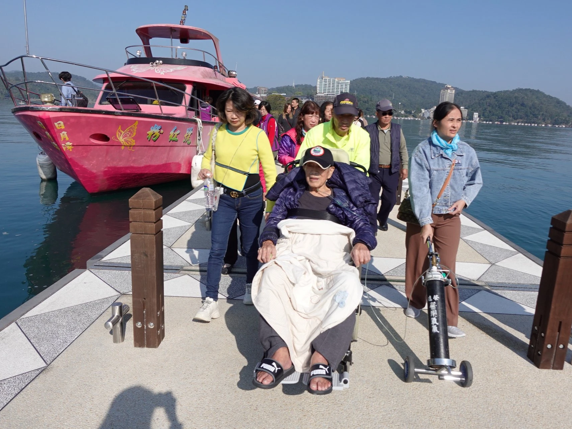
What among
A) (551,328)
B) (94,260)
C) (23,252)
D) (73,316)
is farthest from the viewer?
(23,252)

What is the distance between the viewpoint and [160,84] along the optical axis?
984cm

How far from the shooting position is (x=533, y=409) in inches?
95.6

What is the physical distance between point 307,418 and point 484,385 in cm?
121

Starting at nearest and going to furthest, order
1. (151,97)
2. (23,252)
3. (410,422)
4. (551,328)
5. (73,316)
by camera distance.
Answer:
(410,422), (551,328), (73,316), (23,252), (151,97)

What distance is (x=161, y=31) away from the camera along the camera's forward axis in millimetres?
13852

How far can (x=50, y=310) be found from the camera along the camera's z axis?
3.55 meters

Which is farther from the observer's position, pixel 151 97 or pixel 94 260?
pixel 151 97

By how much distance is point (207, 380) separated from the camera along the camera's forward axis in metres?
2.66

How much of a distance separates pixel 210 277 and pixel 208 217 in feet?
7.89

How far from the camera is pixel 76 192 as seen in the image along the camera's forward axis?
12210 millimetres

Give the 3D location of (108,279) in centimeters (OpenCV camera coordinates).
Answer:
(-178, 65, 422)

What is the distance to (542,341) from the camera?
9.19ft

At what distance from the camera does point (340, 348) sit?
8.05ft

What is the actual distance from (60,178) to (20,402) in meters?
14.2

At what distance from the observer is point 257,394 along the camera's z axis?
255 centimetres

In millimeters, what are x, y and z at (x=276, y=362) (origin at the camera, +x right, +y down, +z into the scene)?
(-53, 858, 2403)

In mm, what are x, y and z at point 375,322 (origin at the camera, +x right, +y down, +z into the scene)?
(765, 919, 3519)

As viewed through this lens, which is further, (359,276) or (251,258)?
(251,258)

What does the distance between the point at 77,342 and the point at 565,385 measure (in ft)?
11.1

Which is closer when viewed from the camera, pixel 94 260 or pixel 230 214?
pixel 230 214

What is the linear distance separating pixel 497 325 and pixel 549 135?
6752cm

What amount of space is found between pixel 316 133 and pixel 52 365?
2.69 m
